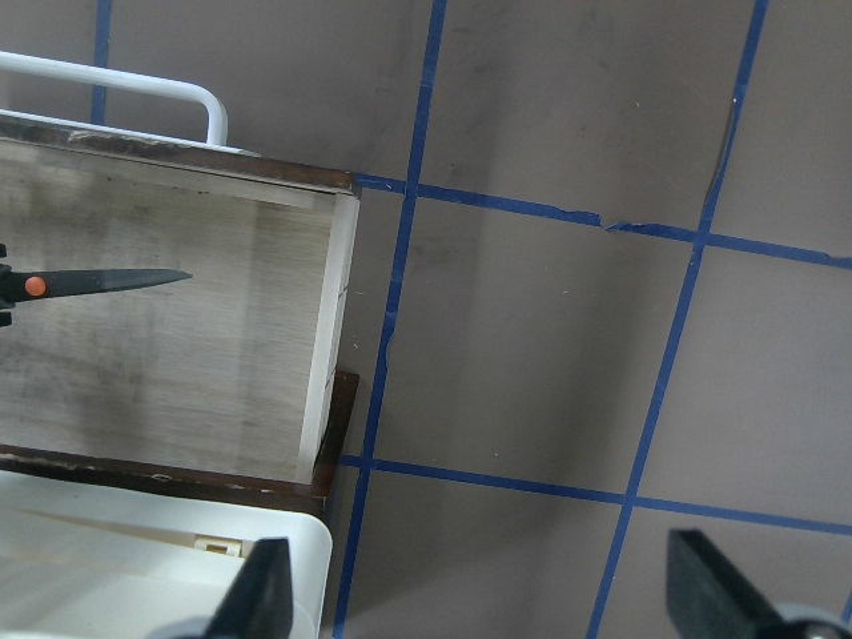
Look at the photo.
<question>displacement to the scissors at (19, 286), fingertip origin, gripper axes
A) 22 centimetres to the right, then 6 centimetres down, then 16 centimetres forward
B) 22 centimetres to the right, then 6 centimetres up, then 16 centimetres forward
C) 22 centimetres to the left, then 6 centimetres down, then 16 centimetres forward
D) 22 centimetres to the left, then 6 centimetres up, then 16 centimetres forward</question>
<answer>D</answer>
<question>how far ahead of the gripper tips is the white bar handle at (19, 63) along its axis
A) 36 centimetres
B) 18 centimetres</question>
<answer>B</answer>
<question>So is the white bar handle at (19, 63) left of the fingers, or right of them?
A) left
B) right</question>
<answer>A</answer>
